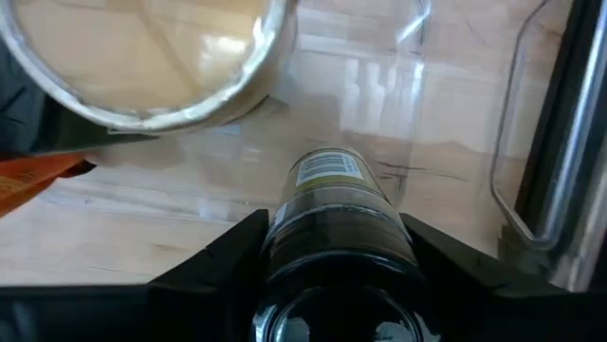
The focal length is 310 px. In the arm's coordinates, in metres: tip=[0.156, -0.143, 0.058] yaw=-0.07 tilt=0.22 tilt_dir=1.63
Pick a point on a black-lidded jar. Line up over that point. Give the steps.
Black-lidded jar: pixel (346, 293)
Spot straight below the gripper: (333, 225)
Gap right in the image ≈ 0.000 m
Gap up in the image ≈ 0.001 m
Image right, in the arm's axes = (cos(yaw), sin(yaw)) = (cos(-0.07), sin(-0.07)) = (0.998, -0.070)
Image up, in the arm's axes = (-sin(yaw), cos(yaw)) = (0.070, 0.998)
Move = gap right × image right + gap up × image up = 0.000 × (0.998, -0.070) + 0.001 × (0.070, 0.998) = (0.000, 0.001) m
Target = tip + move = (0.156, -0.143) + (0.000, 0.001) = (0.156, -0.142) m
Length of the move = √(0.000² + 0.001²) = 0.001 m
Lined up already (within 0.02 m)? 0.001 < 0.02, so yes
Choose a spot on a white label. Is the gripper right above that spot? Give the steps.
White label: pixel (327, 164)
Spot straight below the gripper: (333, 225)
Gap right in the image ≈ -0.001 m
Gap up in the image ≈ 0.020 m
Image right, in the arm's axes = (cos(yaw), sin(yaw)) = (cos(-0.07), sin(-0.07)) = (0.998, -0.070)
Image up, in the arm's axes = (-sin(yaw), cos(yaw)) = (0.070, 0.998)
Move = gap right × image right + gap up × image up = -0.001 × (0.998, -0.070) + 0.020 × (0.070, 0.998) = (0.000, 0.020) m
Target = tip + move = (0.156, -0.143) + (0.000, 0.020) = (0.156, -0.123) m
Length of the move = √(0.000² + 0.020²) = 0.02000 m
Lined up (within 0.02 m)? 0.02000 ≥ 0.02, so no
